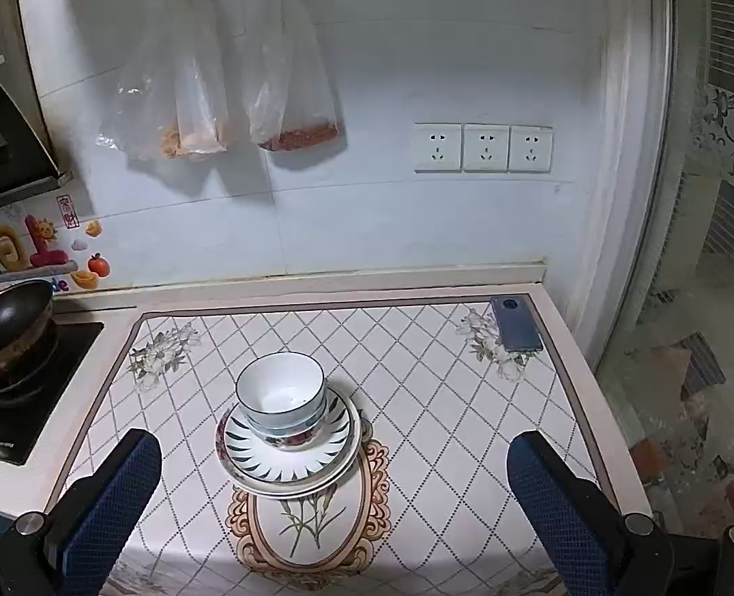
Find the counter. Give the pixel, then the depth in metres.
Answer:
[473,395], 0.646 metres

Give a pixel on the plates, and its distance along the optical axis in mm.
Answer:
(292, 453), 543 mm

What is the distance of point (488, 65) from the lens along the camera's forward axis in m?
0.632

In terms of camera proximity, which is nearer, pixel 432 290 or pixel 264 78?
pixel 264 78

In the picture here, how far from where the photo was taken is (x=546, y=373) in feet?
2.221

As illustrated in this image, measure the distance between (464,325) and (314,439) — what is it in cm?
37.4

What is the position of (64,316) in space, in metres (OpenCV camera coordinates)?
(-0.779, 0.040, 0.884)

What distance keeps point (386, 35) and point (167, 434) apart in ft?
2.463

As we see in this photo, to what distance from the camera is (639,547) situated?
60 mm

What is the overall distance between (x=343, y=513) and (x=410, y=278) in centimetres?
51.5

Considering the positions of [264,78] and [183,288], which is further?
[183,288]

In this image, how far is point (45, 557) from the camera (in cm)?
5.3

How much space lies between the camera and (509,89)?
25.88 inches

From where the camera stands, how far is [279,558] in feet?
1.451

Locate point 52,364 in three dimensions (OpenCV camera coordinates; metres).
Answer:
(-0.692, 0.143, 0.733)

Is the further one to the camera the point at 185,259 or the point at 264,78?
the point at 185,259

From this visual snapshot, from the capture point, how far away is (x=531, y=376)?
67.5cm

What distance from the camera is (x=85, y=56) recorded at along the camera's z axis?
562 millimetres

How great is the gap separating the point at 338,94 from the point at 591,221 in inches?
20.30
